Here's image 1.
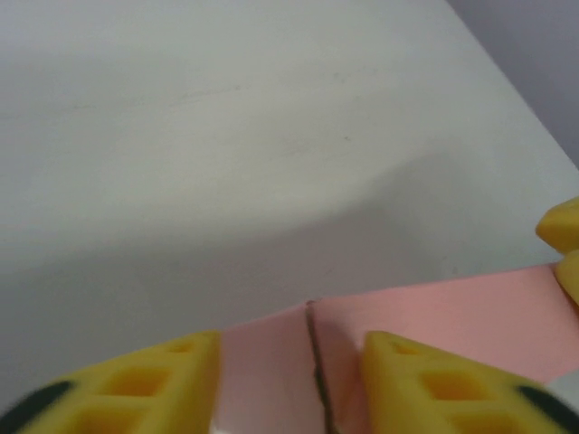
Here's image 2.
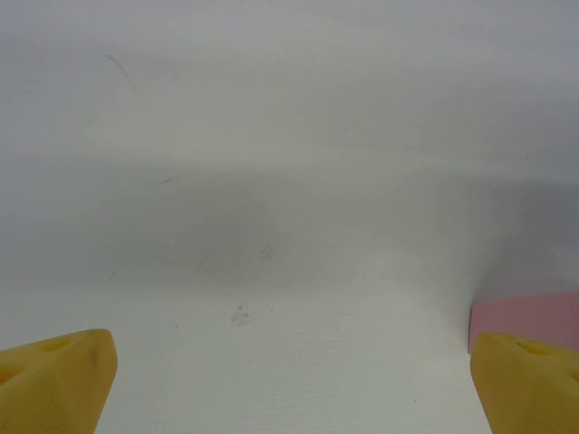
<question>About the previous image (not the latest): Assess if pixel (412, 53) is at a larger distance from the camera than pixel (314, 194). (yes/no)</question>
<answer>Yes</answer>
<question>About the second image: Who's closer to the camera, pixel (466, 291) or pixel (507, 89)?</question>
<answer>Pixel (466, 291), I think.</answer>
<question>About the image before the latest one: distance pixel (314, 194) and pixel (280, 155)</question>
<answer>Around 0.037 metres, point to point.</answer>
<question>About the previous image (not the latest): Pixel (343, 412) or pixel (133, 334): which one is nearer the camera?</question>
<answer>Pixel (343, 412), by the look of it.</answer>
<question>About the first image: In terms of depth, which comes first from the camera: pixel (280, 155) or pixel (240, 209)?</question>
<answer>Pixel (240, 209), by the look of it.</answer>
